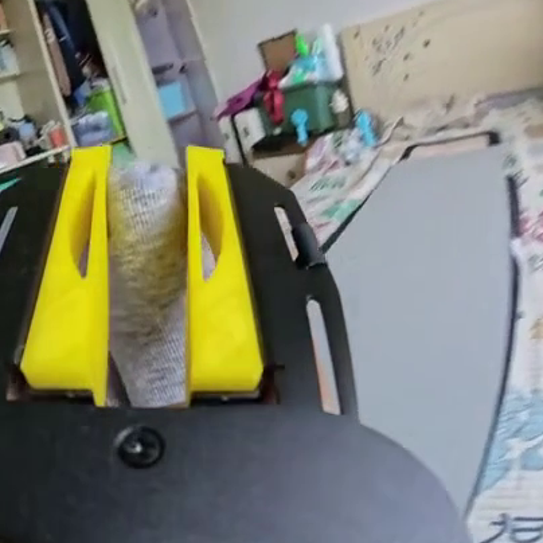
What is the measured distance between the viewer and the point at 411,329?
0.661 m

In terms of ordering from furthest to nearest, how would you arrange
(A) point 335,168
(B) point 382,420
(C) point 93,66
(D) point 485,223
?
1. (C) point 93,66
2. (A) point 335,168
3. (D) point 485,223
4. (B) point 382,420

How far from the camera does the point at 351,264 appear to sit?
0.917 metres

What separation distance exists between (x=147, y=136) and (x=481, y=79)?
2365 millimetres

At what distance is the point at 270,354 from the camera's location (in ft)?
0.238

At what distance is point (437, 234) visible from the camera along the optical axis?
36.80 inches

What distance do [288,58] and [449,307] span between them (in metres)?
2.288

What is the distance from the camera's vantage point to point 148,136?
2.720 meters

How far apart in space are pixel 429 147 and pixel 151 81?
2191mm

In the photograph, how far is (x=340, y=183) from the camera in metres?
1.549

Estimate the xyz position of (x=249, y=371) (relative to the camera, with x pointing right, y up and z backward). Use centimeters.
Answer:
(-0.3, -1.8, -6.9)

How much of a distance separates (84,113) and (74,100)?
0.128 metres

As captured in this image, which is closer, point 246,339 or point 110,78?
point 246,339

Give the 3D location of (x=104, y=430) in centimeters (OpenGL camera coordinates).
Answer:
(-2.2, -2.4, -5.1)

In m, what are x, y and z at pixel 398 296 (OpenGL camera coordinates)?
(0.251, -0.057, -0.766)

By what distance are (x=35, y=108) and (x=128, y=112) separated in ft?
2.432

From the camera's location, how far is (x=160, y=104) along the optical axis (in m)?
2.776

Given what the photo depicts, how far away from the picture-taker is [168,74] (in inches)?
116.57

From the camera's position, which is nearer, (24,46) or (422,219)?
(422,219)

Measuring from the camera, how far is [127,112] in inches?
99.25

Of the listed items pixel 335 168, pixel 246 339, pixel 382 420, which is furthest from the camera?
pixel 335 168

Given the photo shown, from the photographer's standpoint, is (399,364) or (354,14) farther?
(354,14)

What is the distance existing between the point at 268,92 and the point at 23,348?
254.6 centimetres
